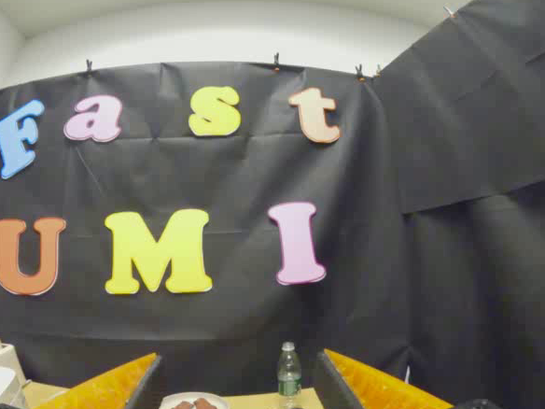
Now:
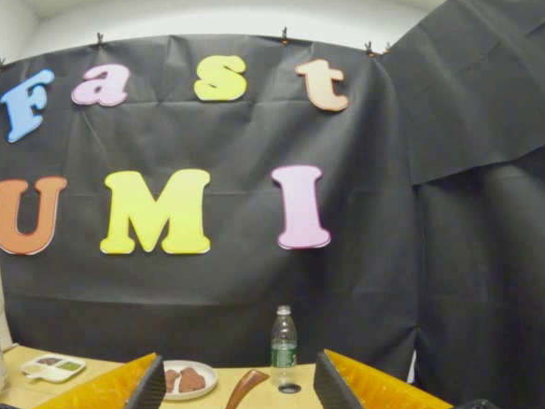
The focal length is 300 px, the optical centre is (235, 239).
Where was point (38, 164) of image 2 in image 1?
[35, 204]
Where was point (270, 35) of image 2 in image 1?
[262, 61]
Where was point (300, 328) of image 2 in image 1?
[303, 358]
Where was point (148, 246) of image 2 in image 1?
[153, 286]
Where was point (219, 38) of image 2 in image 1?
[212, 66]
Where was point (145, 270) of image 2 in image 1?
[150, 308]
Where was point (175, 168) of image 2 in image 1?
[174, 208]
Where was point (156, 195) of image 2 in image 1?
[156, 236]
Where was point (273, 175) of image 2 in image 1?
[270, 213]
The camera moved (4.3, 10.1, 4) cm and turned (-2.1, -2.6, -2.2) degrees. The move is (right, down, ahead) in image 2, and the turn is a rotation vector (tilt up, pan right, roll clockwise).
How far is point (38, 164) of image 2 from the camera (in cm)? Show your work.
Match in image 1: (35, 204)
Lens distortion: too large to triangulate
Depth ≈ 90.0 cm
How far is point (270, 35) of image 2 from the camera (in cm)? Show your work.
Match in image 1: (262, 61)
Lens distortion: too large to triangulate
Depth ≈ 106.8 cm
